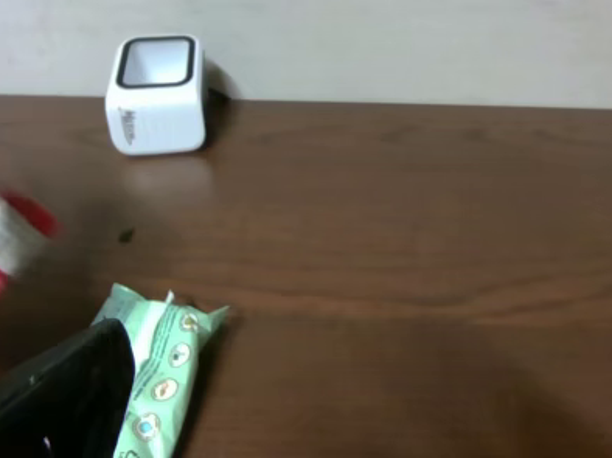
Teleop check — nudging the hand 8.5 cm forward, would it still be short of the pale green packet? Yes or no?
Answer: Yes.
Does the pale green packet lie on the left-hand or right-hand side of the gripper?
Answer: Left.
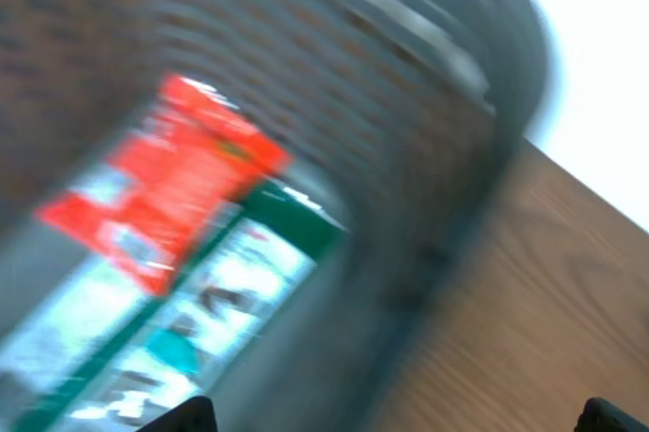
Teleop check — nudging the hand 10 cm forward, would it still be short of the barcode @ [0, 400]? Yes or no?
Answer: Yes.
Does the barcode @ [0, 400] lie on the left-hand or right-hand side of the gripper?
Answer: Left.
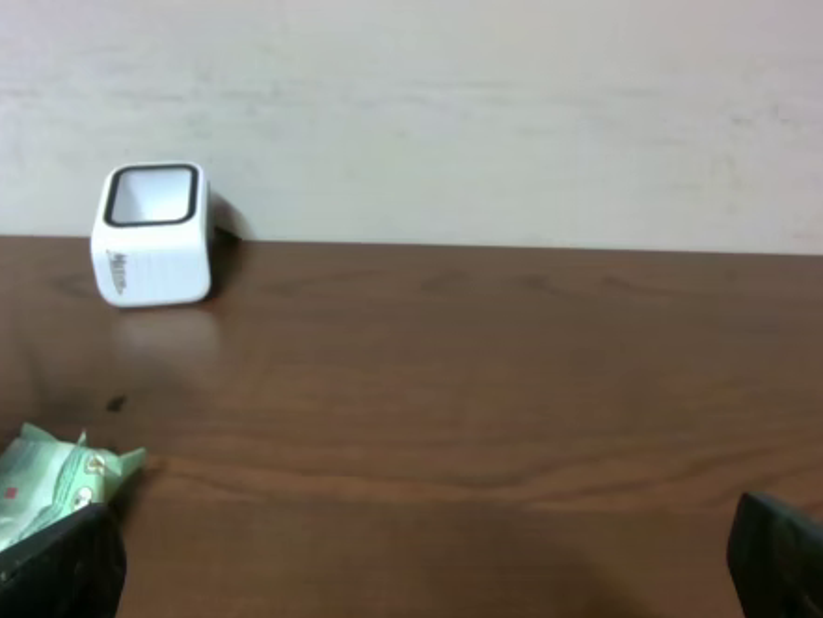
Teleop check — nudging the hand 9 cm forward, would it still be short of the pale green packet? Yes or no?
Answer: Yes.
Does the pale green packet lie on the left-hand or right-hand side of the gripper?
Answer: Left.
